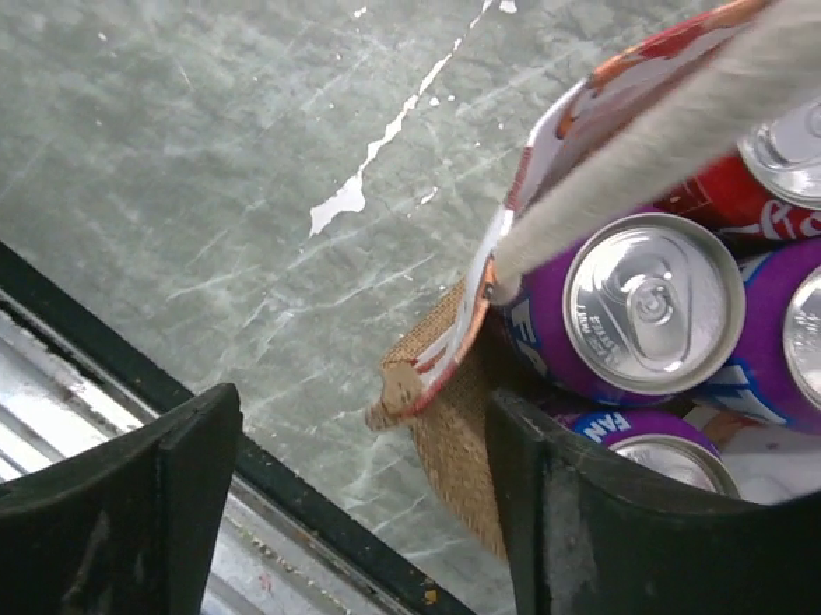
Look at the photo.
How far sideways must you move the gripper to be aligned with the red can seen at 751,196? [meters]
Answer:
0.114 m to the right
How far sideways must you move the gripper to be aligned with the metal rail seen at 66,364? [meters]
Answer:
0.164 m to the left
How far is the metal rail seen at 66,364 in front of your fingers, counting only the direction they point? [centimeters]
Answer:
About 8.6 cm
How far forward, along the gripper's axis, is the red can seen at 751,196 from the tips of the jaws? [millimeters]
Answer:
About 55 mm
